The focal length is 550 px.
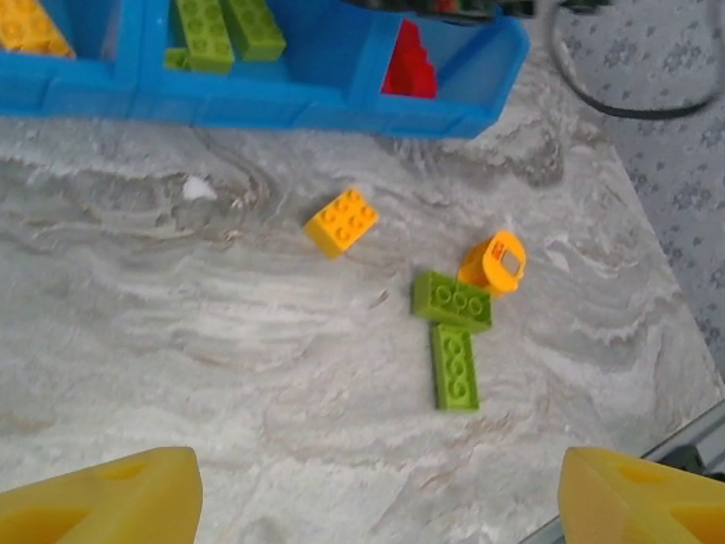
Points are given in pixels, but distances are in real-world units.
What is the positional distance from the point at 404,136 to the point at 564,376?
255 mm

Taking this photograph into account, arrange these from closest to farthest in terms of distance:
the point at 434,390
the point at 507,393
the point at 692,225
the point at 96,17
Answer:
the point at 96,17 < the point at 434,390 < the point at 507,393 < the point at 692,225

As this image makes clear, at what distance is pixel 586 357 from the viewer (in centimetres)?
51.4

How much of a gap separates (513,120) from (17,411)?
1.740 ft

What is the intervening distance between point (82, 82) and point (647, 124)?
2.354 feet

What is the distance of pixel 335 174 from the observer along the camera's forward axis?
426 mm

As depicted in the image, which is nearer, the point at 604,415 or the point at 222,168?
the point at 222,168

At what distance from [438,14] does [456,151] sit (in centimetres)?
31.4

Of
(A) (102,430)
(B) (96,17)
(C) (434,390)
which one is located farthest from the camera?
(C) (434,390)

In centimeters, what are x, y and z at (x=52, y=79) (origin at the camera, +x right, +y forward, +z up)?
(-15.5, 27.1, 9.6)

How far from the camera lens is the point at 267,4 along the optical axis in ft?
1.477

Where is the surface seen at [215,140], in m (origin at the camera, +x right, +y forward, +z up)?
(-0.101, 0.377, 0.091)

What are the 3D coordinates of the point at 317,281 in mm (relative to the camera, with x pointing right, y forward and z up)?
(-31, 380, -6)

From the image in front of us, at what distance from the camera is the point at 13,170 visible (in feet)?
0.977

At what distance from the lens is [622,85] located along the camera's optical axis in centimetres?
77.6

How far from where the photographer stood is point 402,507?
1.148 ft

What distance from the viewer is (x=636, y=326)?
58.2cm

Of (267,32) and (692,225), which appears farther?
(692,225)

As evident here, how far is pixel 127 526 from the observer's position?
2.72 inches

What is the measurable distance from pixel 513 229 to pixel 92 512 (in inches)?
19.51

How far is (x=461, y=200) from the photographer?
1.638ft

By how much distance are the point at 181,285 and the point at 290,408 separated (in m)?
0.100

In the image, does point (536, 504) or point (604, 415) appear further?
point (604, 415)
